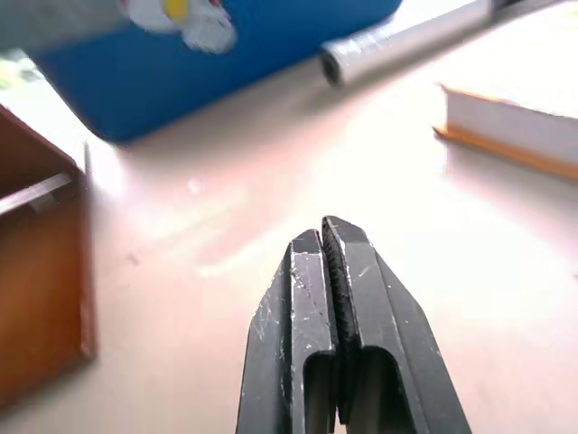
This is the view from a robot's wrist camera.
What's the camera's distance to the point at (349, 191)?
187mm
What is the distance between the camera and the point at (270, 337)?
62mm
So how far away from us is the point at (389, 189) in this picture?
181mm
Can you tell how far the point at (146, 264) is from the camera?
186mm
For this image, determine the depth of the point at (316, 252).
78mm
